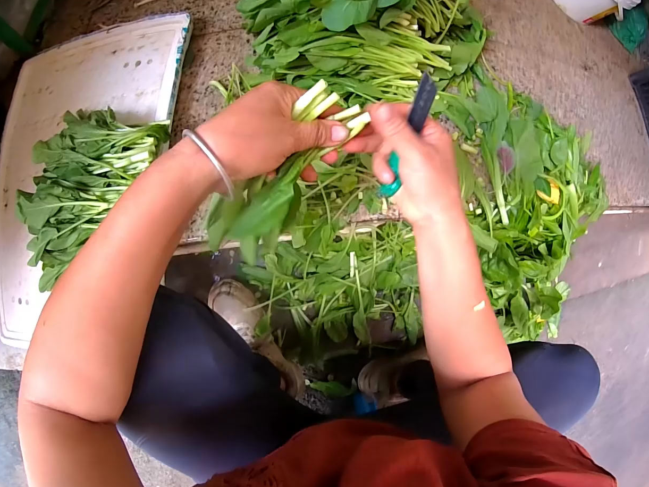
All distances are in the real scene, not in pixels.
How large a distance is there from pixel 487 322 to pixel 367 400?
493mm

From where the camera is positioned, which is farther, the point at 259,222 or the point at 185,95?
the point at 185,95

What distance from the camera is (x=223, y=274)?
0.607 metres

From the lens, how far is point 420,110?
0.807ft

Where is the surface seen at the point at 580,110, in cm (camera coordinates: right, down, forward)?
(57.7, -32.9, 54.1)

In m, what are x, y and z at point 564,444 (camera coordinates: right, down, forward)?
(0.173, 0.150, 0.159)

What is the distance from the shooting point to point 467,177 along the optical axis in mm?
481

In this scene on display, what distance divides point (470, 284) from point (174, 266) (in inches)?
20.60

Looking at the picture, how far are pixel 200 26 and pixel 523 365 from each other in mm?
745

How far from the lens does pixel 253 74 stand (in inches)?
18.44

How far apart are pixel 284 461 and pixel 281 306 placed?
37.8cm

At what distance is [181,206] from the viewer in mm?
190

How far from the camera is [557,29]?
1.769 ft

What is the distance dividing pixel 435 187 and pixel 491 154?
318 mm

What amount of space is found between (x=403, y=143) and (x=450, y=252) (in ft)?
0.343

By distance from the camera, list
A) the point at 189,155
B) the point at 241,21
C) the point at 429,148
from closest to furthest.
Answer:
the point at 189,155
the point at 429,148
the point at 241,21

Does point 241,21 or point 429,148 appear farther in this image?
point 241,21

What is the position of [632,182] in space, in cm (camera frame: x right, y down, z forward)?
(79.0, -18.0, 55.8)

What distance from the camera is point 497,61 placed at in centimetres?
51.8

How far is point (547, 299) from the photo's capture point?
57.2cm

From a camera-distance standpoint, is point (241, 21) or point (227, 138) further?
point (241, 21)

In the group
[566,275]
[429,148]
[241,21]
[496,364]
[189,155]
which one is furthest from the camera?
[566,275]

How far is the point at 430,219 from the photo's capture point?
27.1 cm
